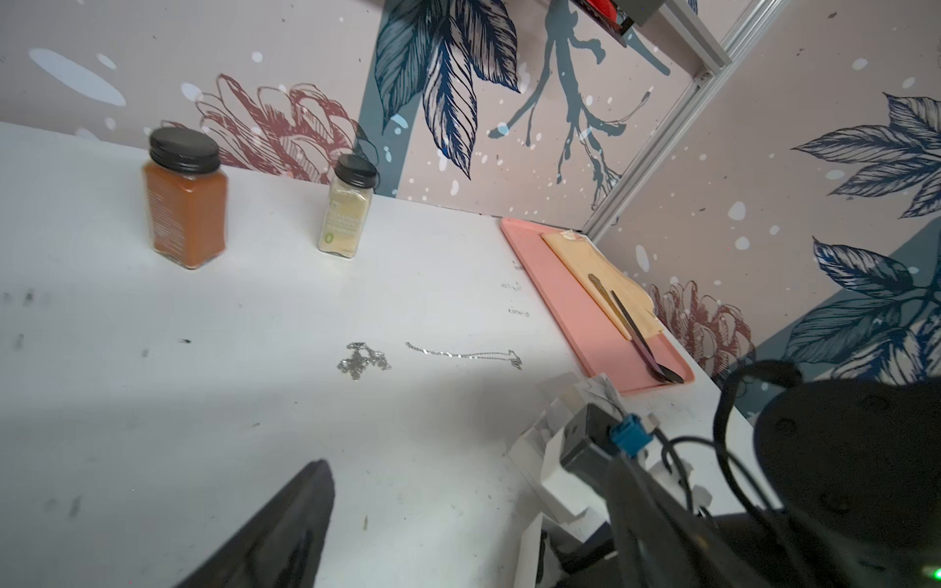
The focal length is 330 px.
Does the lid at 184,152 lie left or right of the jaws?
left
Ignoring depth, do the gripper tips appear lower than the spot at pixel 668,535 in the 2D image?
no
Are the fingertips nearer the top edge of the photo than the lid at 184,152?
no
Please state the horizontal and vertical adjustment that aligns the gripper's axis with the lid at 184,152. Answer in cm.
left: 21.5 cm, up: 6.1 cm
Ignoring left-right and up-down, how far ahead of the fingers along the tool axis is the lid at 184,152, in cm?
20.4 cm
